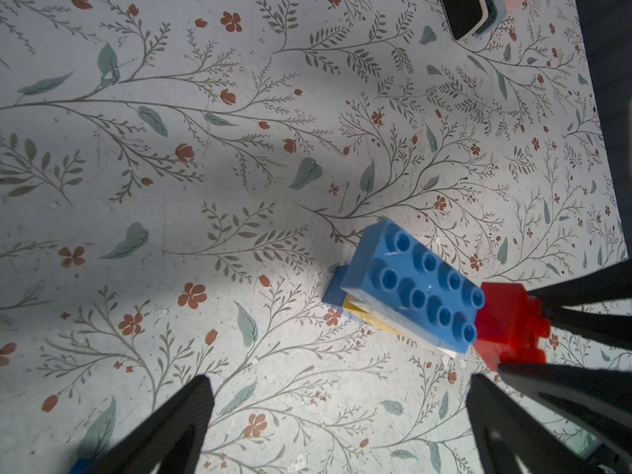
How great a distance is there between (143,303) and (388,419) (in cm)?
20.8

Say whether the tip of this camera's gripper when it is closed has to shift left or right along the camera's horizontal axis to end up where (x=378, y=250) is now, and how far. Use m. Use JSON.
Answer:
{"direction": "right", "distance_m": 0.018}

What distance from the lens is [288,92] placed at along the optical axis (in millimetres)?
228

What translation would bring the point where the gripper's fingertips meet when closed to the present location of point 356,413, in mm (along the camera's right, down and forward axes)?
(26, 85, 121)

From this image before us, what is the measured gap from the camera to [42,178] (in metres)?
0.168

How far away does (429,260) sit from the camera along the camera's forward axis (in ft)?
0.375

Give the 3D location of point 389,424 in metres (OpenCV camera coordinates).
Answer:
(0.064, 0.152, 0.224)

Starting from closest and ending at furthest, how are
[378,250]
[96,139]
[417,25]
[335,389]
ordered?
1. [378,250]
2. [96,139]
3. [335,389]
4. [417,25]

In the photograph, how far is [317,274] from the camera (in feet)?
0.715

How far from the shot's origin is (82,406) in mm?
161

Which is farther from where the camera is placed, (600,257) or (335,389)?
(600,257)

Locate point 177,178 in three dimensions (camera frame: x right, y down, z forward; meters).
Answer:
(-0.094, -0.038, 0.192)

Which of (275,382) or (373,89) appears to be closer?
(275,382)

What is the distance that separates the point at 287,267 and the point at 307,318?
0.134ft

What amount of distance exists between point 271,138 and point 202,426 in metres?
0.184

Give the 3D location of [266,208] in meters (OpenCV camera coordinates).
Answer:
(-0.037, -0.020, 0.210)

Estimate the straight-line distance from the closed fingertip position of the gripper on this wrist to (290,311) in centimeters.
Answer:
11.6

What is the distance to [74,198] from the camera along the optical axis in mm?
172

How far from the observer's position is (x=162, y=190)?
0.188 metres

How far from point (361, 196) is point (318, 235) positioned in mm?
55

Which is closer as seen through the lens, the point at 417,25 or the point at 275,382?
the point at 275,382

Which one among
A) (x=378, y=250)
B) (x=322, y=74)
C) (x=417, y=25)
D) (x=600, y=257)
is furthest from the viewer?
(x=600, y=257)

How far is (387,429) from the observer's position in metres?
0.223

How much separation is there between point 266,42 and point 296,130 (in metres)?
0.073

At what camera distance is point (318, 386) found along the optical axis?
0.681ft

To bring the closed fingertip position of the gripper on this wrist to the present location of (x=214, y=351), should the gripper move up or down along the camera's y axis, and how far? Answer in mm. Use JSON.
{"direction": "down", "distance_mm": 22}

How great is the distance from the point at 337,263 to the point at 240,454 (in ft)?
0.468
